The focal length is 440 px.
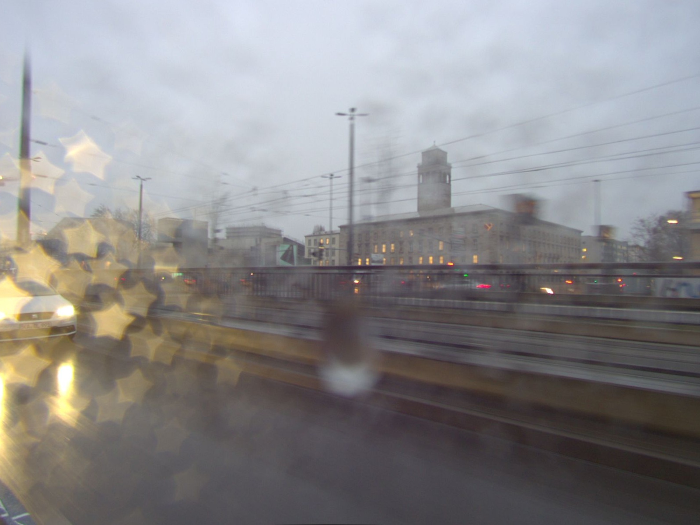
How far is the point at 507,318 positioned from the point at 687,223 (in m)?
34.5

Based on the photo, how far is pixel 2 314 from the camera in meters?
8.81

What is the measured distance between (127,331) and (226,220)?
11.8 metres

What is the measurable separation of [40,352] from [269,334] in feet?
24.6

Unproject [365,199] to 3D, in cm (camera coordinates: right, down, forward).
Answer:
(55, -228, 1628)

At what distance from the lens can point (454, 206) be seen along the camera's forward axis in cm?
4633

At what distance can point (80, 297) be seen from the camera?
12584mm

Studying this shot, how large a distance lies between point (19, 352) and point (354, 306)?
953 centimetres

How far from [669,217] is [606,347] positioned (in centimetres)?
3493

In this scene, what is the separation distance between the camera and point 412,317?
11.7 m

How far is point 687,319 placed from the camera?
322 inches

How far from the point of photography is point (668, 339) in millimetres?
8293

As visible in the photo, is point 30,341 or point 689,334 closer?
point 689,334

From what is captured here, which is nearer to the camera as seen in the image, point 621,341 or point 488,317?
point 621,341

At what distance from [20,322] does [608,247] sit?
24.4m

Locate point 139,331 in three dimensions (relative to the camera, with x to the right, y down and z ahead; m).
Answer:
(-4.65, 1.48, 9.45)

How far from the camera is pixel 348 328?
1319cm

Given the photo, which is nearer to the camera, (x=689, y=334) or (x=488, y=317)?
(x=689, y=334)

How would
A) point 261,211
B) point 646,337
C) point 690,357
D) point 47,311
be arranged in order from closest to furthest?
point 690,357
point 646,337
point 47,311
point 261,211

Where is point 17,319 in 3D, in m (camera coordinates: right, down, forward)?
(-7.00, 1.16, 8.90)

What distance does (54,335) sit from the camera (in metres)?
9.50

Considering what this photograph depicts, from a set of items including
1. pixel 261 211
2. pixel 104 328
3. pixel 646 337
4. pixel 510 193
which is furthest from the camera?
pixel 261 211

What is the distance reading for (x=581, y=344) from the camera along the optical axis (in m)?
9.15
